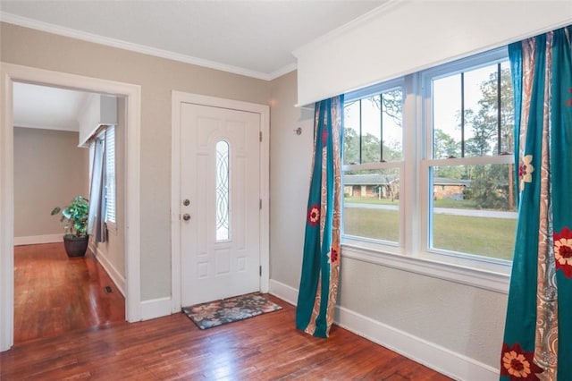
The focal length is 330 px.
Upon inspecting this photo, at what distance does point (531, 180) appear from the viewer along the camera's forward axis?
1.72 m

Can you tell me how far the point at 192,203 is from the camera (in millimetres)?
3344

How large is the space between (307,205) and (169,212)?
4.41 ft

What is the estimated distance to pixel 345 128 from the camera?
119 inches

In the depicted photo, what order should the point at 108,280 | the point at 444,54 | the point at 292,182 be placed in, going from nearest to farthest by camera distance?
the point at 444,54 → the point at 292,182 → the point at 108,280

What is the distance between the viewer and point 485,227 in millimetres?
2080

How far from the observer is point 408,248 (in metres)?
2.43

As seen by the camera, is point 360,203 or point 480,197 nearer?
point 480,197

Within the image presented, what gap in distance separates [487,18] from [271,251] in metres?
2.91

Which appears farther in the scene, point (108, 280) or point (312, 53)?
point (108, 280)

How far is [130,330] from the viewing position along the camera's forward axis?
285cm

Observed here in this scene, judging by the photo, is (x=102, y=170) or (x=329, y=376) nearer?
(x=329, y=376)

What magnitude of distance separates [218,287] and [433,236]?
2.25 metres

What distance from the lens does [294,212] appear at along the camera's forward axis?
3.47 meters

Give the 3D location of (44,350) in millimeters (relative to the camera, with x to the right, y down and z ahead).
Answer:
(-1823, 1203, 2488)

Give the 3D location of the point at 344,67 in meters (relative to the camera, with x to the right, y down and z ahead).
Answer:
(0.47, -0.99, 2.65)

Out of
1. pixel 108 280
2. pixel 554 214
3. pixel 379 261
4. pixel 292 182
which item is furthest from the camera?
pixel 108 280

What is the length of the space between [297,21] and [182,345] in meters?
2.65

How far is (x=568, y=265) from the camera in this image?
158 cm

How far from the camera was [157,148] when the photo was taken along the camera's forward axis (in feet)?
10.3

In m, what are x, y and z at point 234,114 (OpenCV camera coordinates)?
(-0.56, -0.82, 3.57)

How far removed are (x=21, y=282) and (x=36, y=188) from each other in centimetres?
368

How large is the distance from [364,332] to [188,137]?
2422 millimetres
